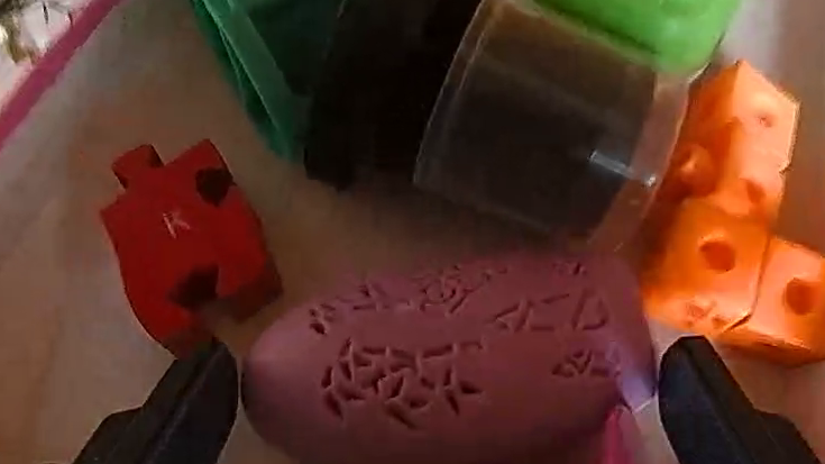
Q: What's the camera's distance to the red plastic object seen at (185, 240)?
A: 13.8 centimeters
